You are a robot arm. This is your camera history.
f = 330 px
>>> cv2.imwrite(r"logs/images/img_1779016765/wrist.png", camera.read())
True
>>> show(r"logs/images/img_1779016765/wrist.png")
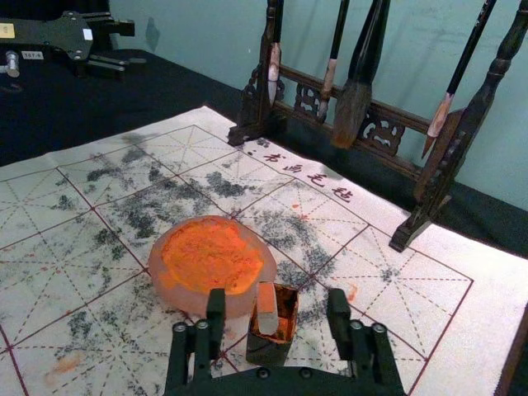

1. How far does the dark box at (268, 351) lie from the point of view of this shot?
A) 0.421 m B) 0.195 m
B
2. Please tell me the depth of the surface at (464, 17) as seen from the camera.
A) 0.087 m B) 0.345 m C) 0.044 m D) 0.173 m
B
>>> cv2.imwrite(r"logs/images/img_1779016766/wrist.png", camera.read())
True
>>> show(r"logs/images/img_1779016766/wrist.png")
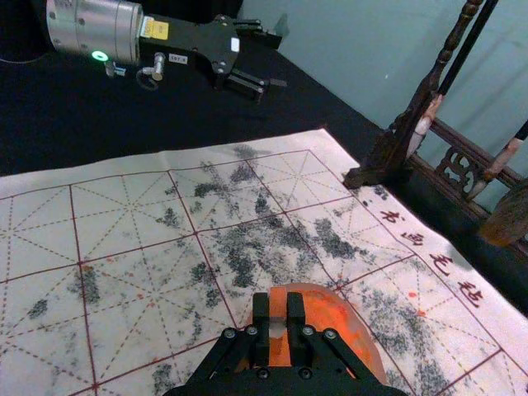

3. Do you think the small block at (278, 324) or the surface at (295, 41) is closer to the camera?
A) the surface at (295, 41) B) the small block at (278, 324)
B
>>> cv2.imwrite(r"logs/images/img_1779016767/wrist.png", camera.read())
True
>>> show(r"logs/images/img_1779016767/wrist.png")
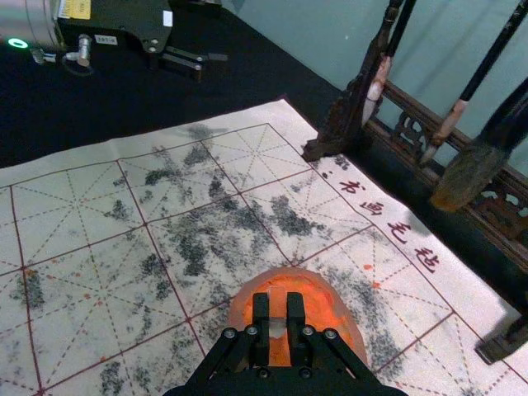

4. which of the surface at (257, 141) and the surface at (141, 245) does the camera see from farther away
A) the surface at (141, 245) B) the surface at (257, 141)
B
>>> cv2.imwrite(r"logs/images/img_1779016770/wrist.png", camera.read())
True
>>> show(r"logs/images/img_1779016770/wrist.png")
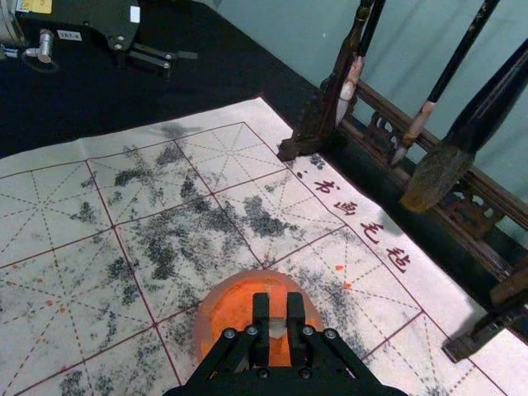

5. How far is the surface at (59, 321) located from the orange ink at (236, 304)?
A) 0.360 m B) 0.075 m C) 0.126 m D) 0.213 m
C
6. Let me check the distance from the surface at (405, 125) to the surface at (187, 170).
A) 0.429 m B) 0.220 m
B
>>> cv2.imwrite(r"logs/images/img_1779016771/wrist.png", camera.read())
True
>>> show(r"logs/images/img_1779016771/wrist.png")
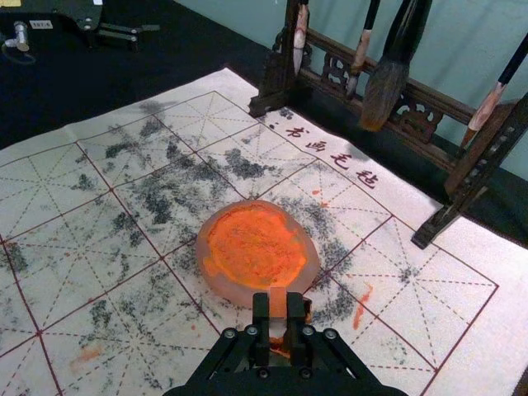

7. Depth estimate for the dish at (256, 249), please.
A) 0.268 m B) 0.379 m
A
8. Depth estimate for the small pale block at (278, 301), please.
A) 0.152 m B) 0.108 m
A
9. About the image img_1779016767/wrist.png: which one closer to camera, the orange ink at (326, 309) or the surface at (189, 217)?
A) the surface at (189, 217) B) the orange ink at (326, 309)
B
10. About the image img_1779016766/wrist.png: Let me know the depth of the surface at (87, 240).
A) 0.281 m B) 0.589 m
A
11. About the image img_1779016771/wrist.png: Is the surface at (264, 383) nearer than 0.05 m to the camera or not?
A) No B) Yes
A
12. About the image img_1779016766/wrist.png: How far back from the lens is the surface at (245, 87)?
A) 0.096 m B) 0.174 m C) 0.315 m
C
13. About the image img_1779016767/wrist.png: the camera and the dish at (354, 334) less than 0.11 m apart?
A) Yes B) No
B
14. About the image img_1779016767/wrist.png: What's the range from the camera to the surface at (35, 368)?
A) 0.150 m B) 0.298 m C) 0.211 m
C
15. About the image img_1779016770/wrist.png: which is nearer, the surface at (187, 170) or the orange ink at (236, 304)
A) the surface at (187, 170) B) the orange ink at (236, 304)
B
